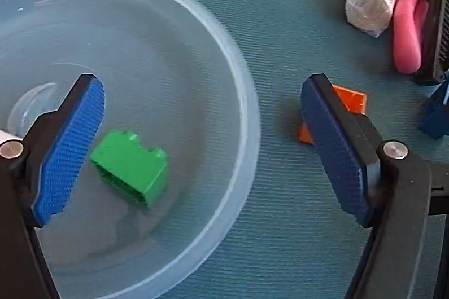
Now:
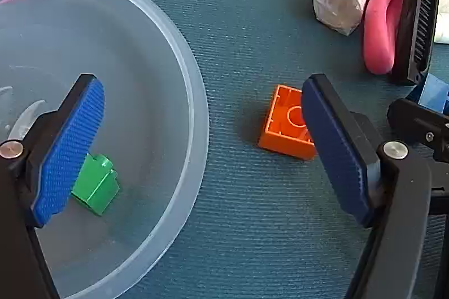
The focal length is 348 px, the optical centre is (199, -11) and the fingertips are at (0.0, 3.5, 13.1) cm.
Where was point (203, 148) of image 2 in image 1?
[254, 141]
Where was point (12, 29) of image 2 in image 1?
[55, 25]
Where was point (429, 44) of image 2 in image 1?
out of view
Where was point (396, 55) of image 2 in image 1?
[423, 56]
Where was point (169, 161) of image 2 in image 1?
[218, 153]
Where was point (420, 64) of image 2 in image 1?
[444, 64]
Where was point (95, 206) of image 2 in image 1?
[149, 197]
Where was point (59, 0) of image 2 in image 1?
out of view
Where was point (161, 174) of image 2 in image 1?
[210, 166]
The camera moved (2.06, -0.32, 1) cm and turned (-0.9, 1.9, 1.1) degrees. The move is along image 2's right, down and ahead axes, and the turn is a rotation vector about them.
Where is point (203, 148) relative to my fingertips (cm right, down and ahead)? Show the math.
Match in image 1: (254, 141)
Lens distortion: too large to triangulate
Depth by eye: about 14.3 cm
Right of the camera: about 0.2 cm
Down from the camera: about 7.1 cm
Offset = (right, down, depth) - fingertips = (0.2, 7.1, 14.3) - (0.0, 3.5, 13.1) = (0.2, 3.6, 1.2) cm
Would the fingertips close on that exact spot? no
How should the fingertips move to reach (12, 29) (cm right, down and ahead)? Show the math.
Match in image 1: (55, 25)
Lens distortion: too large to triangulate
Depth by eye: about 22.2 cm
Right of the camera: about -13.3 cm
Down from the camera: about 2.8 cm
Offset = (right, down, depth) - fingertips = (-13.3, 2.8, 22.2) - (0.0, 3.5, 13.1) = (-13.3, -0.7, 9.1) cm
Would the fingertips close on that exact spot? no
